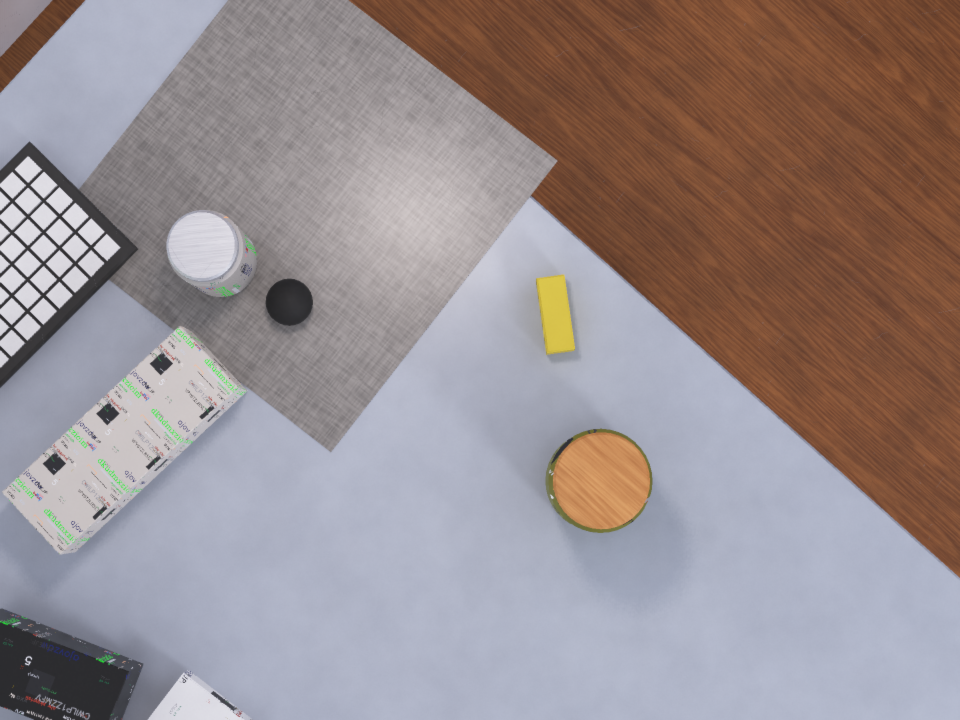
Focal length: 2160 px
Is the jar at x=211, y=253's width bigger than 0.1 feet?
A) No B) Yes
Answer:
B)
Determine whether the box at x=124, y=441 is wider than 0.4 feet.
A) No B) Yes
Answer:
A)
